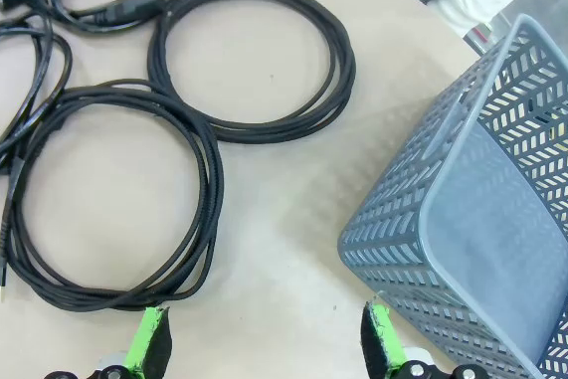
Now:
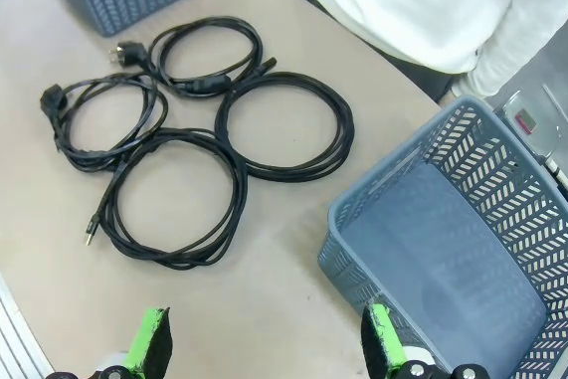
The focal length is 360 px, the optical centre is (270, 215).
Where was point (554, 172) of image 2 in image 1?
hidden
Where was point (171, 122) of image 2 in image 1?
[79, 77]
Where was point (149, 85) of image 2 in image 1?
[41, 28]
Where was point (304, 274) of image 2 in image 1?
[323, 276]
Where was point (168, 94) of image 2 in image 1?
[70, 36]
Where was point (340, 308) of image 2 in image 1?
hidden
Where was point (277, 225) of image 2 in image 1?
[271, 211]
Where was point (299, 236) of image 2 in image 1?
[307, 222]
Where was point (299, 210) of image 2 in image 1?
[300, 182]
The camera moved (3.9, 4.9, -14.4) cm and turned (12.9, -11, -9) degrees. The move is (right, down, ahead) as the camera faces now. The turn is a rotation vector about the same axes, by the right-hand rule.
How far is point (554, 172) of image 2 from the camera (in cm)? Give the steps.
In image 1: hidden, so can't triangulate
Depth ≈ 143.8 cm
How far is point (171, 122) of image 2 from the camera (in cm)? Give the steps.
In image 1: (79, 77)
Lens distortion: too large to triangulate
Depth ≈ 43.3 cm
